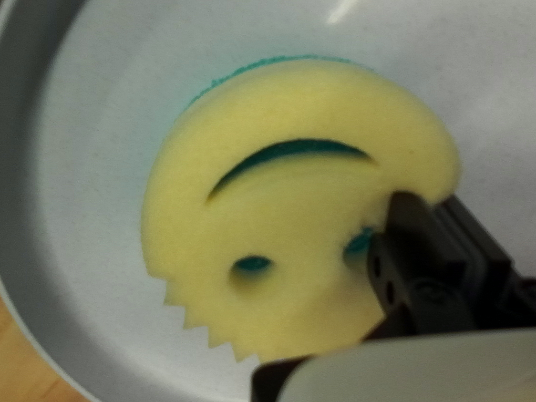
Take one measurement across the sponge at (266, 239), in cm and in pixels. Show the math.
Actual span ≈ 10.0 cm
Opposite edges: (209, 343), (363, 68)
Span in the image = √((363 − 209)² + (343 − 68)²) = 315 px
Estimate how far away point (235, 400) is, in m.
0.246
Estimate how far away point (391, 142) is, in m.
0.138
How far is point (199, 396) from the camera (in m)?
0.241
